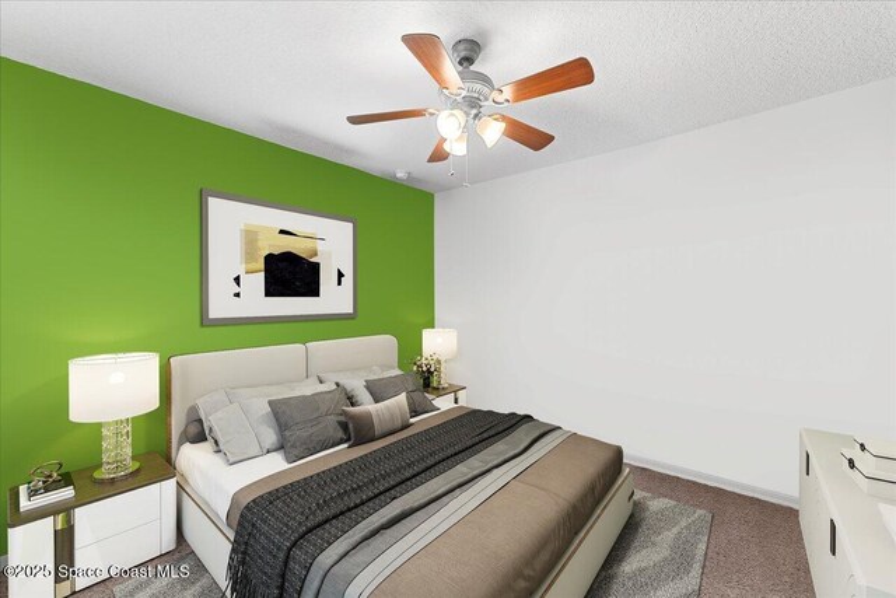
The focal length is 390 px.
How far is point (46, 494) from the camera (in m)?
1.905
